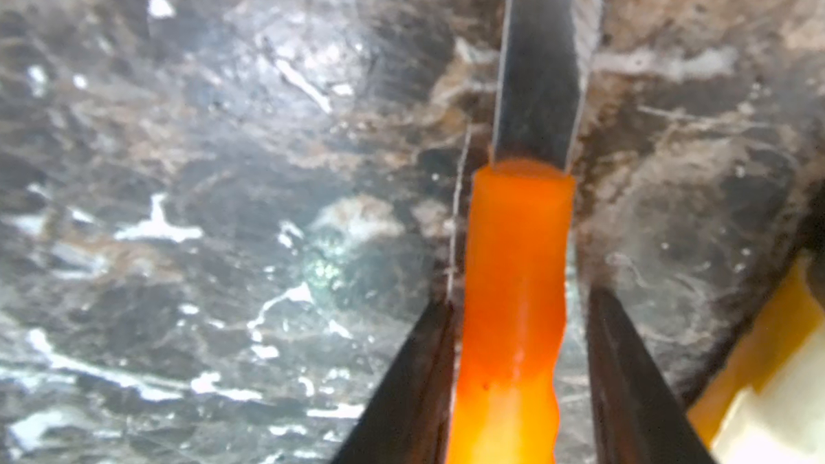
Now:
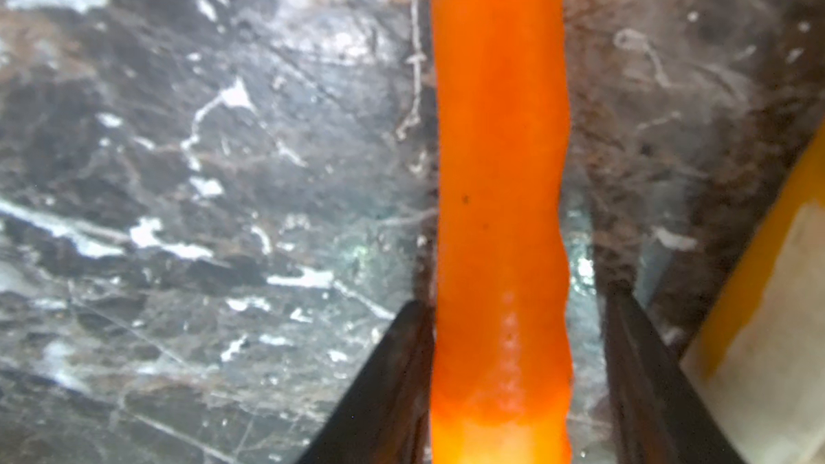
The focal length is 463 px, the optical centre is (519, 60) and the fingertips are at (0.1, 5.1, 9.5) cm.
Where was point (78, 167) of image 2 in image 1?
[154, 340]
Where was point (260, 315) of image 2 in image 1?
[296, 437]
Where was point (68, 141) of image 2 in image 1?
[149, 323]
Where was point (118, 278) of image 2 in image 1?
[173, 414]
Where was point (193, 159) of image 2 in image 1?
[256, 334]
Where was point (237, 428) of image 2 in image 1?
out of view
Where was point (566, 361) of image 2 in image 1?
out of view
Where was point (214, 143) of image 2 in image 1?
[276, 323]
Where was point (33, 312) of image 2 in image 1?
[89, 440]
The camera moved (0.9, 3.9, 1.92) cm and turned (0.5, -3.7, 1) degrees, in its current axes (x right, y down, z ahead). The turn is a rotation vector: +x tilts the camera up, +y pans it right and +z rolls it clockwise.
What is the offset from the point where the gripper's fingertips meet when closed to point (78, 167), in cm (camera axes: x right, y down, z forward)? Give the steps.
Same point in image 1: (154, 340)
Lens distortion: small, but non-square pixels can throw off triangulation
Depth by eye ≈ 8.2 cm
Right of the camera = (x − centre x) × depth / focal length = (78 − 519) × 8.2 / 463 = -7.8 cm
Down from the camera = (y − centre y) × depth / focal length = (167 − 60) × 8.2 / 463 = 1.9 cm
Offset = (right, down, depth) − fingertips = (-7.8, 1.9, 8.2) − (0.1, 5.1, 9.5) = (-7.9, -3.2, -1.3) cm
Would closing now pinch that exact spot? no
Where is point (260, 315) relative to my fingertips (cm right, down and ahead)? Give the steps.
Same point in image 1: (296, 437)
Lens distortion: small, but non-square pixels can throw off triangulation
Depth by eye ≈ 9.9 cm
Right of the camera ≈ -5.6 cm
Down from the camera ≈ 5.1 cm
Offset = (right, down, depth) − fingertips = (-5.6, 5.1, 9.9) − (0.1, 5.1, 9.5) = (-5.7, 0.0, 0.4) cm
Would closing now pinch that exact spot? no
